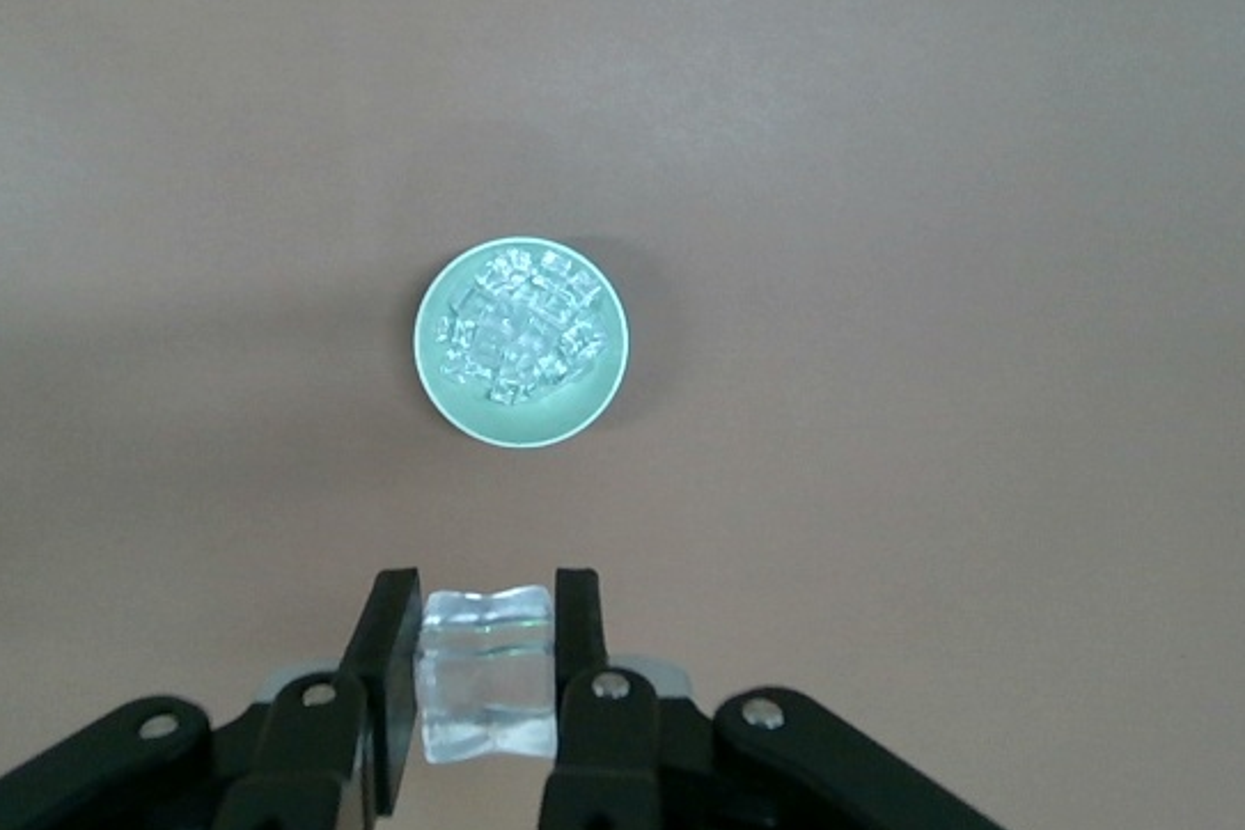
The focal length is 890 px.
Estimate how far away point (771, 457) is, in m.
0.618
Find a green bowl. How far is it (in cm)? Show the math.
Pixel: (551, 418)
Opposite edges: (413, 341), (627, 341)
Size in the image = 627 − 413 = 214 px
Real size ≈ 13.5 cm
Depth = focal length × real size / size in the image = 890 × 13.5 / 214 = 56.1 cm
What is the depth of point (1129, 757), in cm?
64.7
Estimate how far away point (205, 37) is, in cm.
58.4
